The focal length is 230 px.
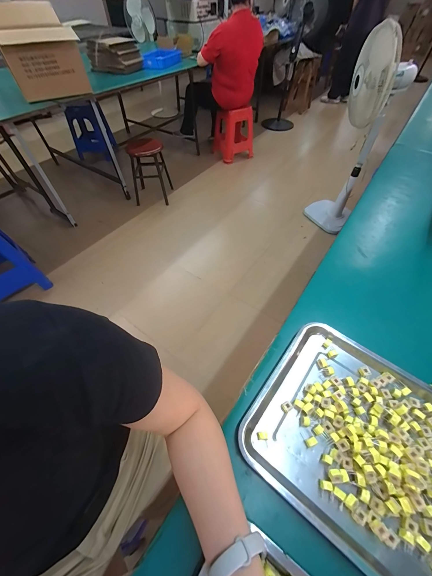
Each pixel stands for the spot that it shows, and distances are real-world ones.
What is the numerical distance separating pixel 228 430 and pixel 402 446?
10.56 inches

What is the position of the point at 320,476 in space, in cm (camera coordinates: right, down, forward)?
(15.7, 28.4, 34.5)

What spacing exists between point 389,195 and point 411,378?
25.15 inches

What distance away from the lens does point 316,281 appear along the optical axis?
22.45 inches

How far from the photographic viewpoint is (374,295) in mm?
558

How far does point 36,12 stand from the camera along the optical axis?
115.7cm

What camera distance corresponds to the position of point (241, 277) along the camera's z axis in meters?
1.49

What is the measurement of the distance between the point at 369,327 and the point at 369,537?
13.85 inches

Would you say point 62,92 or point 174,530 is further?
point 62,92

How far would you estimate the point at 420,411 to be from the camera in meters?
0.39

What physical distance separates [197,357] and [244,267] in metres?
0.67

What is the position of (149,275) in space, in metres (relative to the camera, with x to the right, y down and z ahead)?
(-0.448, -0.083, 1.549)

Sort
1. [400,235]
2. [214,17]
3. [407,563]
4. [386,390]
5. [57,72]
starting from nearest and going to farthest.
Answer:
[407,563], [386,390], [400,235], [57,72], [214,17]

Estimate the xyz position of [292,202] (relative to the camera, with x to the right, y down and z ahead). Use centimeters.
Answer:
(64.2, -72.0, 193.2)

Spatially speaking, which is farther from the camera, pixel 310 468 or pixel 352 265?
pixel 352 265

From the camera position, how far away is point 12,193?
187.5 cm

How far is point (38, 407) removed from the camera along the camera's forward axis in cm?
15.6

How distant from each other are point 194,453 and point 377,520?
0.26 m

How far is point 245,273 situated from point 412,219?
908 mm

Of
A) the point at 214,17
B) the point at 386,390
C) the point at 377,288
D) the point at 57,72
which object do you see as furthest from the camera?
the point at 214,17

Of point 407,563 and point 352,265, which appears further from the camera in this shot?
point 352,265

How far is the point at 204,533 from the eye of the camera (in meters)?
0.26

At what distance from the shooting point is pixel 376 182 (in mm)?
836
